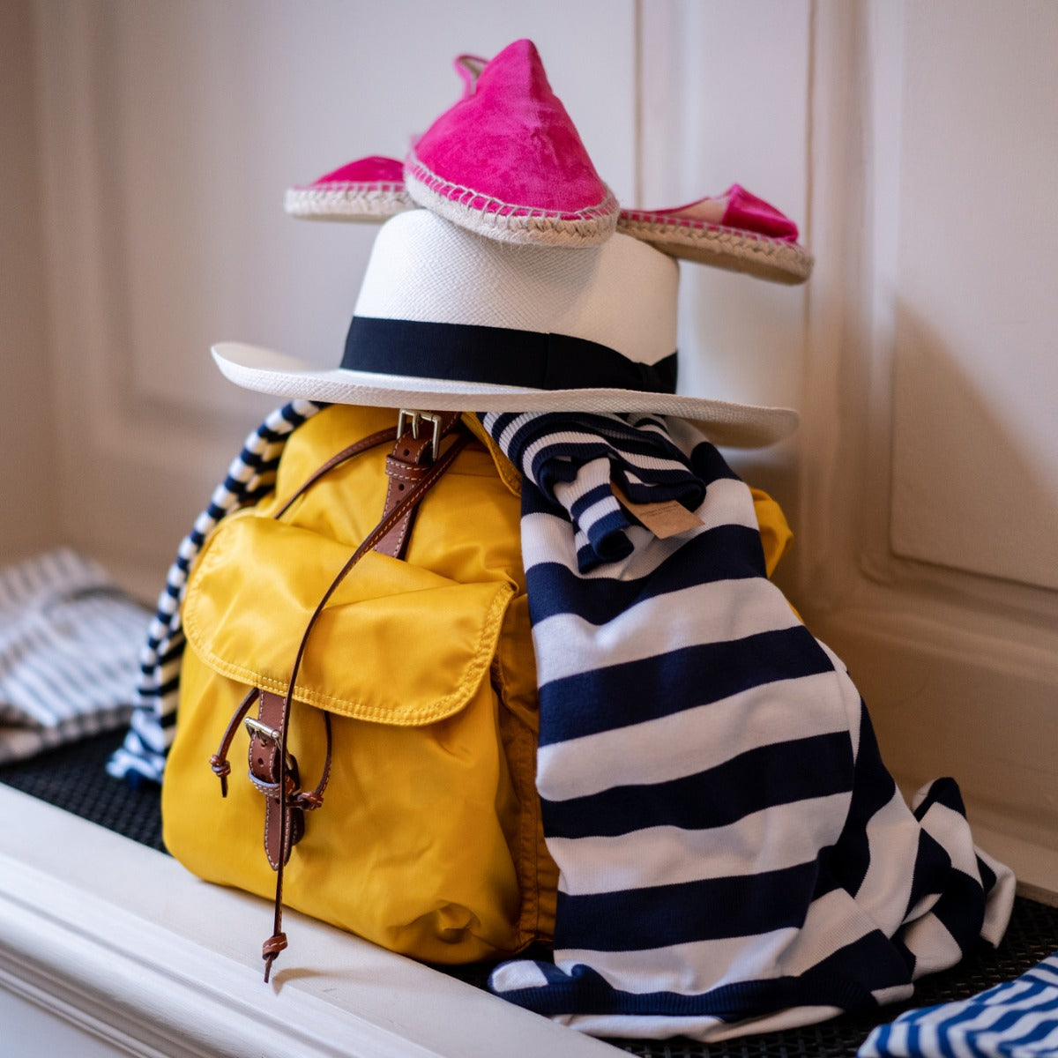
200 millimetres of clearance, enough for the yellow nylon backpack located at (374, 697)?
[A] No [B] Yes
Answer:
A
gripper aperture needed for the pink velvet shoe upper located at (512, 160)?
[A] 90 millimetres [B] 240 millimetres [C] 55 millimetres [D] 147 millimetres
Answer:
A
